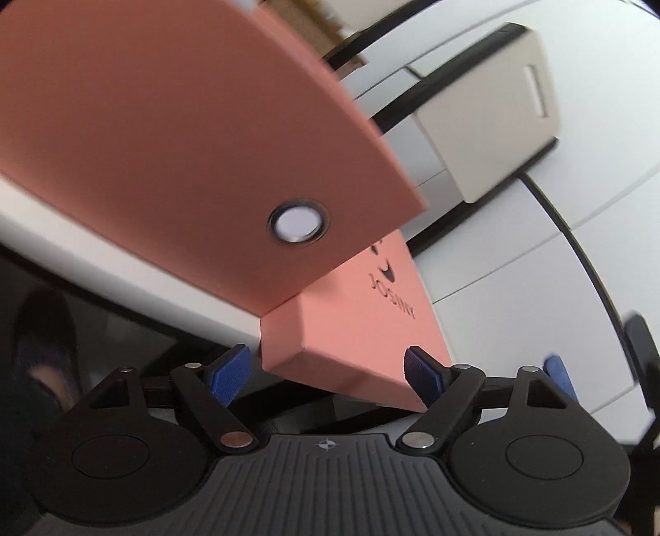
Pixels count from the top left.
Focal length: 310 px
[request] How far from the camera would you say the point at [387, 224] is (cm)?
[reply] about 15.3 centimetres
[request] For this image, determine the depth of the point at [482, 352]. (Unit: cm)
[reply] about 53.6 centimetres
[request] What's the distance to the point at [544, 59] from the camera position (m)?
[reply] about 0.376 metres
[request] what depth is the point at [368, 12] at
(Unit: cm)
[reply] about 30.9 centimetres
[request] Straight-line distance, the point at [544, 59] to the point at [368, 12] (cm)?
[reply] about 38.1 centimetres
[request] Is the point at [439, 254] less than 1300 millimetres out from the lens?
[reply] yes
